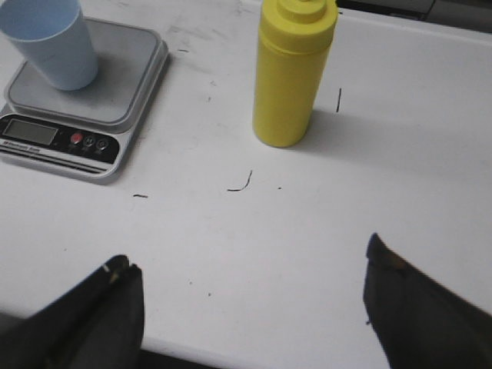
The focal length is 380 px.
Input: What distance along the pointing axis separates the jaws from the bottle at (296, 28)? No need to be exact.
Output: 8 inches
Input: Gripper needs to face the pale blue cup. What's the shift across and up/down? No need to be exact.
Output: Left by 7 inches, up by 2 inches
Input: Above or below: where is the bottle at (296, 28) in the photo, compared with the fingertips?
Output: Above
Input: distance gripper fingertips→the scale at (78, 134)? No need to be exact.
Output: 14 inches
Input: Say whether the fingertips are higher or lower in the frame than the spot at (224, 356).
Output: Higher
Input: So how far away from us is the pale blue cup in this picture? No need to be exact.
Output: 14 inches
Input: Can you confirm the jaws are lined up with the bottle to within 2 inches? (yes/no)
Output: No
